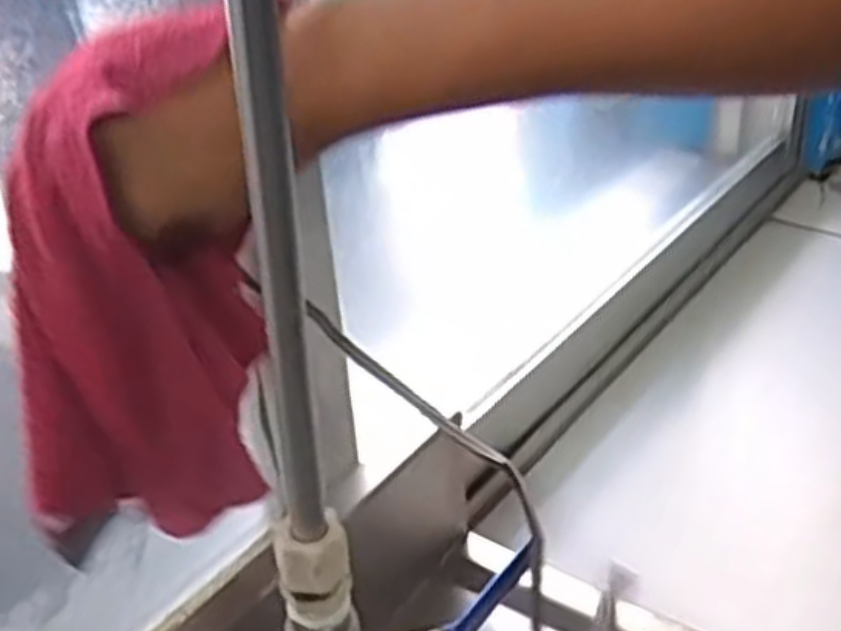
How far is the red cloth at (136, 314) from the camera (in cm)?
44.3
